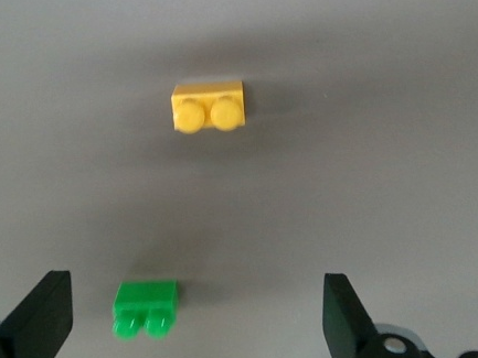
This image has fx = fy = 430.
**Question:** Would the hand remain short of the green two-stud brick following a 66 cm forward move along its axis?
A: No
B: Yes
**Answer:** A

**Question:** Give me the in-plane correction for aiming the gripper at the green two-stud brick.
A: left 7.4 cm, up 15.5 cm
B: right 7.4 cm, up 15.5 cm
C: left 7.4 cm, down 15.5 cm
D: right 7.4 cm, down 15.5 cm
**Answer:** C

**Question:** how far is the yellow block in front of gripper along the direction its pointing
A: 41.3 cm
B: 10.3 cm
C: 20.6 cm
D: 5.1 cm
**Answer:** C

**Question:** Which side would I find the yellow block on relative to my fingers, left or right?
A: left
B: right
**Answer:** A

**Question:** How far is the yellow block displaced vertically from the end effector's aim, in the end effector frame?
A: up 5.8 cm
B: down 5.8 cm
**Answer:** A

